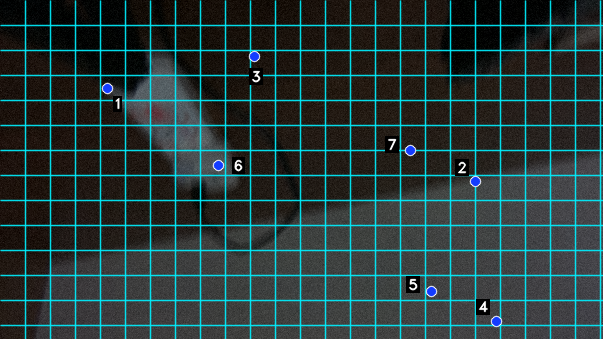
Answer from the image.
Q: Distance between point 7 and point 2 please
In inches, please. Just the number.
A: 9.3
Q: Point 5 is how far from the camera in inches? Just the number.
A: 20.8
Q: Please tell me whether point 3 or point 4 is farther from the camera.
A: point 4
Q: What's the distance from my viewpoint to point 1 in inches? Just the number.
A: 10.4
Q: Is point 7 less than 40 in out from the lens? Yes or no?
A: yes
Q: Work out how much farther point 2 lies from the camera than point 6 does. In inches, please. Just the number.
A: 11.3
